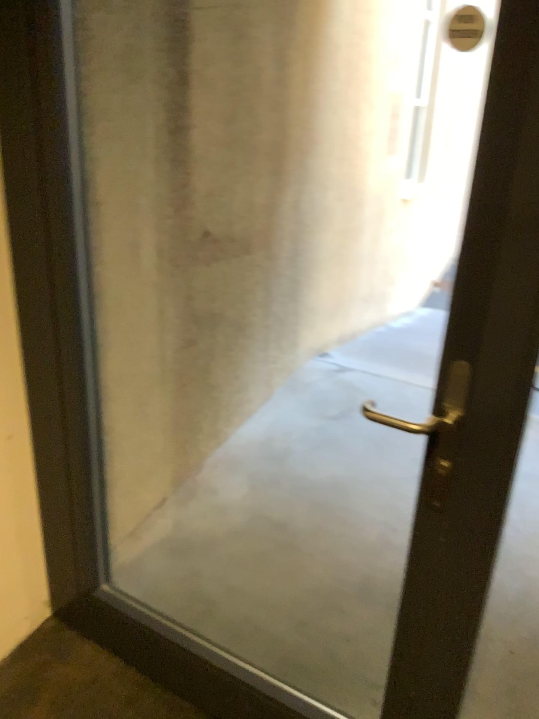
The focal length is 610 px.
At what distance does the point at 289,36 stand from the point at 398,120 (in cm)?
69

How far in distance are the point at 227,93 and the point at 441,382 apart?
6.18 ft

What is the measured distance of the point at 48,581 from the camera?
6.05 feet

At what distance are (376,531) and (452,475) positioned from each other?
56.6 inches

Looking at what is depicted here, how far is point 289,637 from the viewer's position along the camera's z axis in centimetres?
189

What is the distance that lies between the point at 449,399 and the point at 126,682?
1314 millimetres

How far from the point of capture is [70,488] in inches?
65.6

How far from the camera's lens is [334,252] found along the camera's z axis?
387 cm

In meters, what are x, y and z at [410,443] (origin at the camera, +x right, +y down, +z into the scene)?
(0.72, 0.47, 3.06)

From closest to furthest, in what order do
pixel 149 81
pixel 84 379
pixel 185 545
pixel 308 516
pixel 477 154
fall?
1. pixel 477 154
2. pixel 84 379
3. pixel 149 81
4. pixel 185 545
5. pixel 308 516

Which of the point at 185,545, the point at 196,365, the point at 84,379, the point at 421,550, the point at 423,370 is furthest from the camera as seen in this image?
the point at 423,370

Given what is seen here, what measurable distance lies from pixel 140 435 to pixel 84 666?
0.72 m

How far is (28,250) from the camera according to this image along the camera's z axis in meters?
1.45

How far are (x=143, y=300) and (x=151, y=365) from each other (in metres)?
0.24

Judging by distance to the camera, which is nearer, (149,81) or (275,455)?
(149,81)

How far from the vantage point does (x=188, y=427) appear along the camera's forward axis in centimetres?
263

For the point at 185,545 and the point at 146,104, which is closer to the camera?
the point at 146,104

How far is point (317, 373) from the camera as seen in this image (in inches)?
150

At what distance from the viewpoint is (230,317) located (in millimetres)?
2852

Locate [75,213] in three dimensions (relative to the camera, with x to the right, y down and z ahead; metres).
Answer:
(-0.45, -0.32, 1.40)

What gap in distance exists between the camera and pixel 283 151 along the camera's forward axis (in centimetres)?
316

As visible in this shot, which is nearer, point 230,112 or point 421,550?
point 421,550

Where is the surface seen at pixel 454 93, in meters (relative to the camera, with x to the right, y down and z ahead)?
(0.93, -1.29, 3.02)
